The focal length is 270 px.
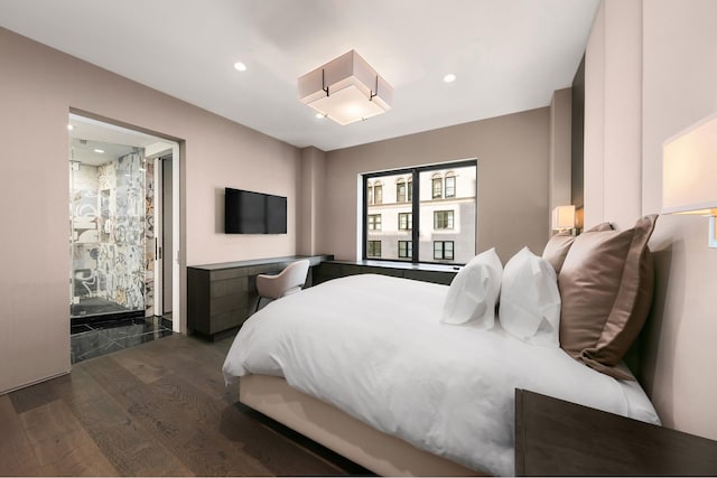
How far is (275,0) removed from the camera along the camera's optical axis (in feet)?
5.60

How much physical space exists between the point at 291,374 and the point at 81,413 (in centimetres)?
154

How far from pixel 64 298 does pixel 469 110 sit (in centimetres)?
440

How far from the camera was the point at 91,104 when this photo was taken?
2.33 metres

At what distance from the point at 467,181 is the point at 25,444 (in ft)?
15.5

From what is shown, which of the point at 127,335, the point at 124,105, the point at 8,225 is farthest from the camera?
the point at 127,335

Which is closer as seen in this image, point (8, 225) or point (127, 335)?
point (8, 225)

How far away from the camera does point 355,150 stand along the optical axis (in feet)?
14.8

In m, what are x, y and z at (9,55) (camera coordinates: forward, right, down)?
(1.95, -2.54, -1.34)

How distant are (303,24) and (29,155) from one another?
2285 millimetres

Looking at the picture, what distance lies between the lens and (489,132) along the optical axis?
11.3 feet

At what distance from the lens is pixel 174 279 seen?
3.21 m

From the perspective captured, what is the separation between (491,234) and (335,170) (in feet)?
8.96

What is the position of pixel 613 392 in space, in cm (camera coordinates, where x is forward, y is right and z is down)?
(89, 85, 51)

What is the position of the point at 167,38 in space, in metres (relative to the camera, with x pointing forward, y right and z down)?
(2.05, -1.46, -1.54)

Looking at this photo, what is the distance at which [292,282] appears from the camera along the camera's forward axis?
3172 mm

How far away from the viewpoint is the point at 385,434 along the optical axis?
47.9 inches

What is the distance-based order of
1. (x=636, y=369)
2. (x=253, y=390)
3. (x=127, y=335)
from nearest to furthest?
(x=636, y=369), (x=253, y=390), (x=127, y=335)

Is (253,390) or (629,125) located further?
(253,390)

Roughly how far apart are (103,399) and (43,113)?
2.22m

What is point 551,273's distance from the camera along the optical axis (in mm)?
1234

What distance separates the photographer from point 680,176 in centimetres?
54

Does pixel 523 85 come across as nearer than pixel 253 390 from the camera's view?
No
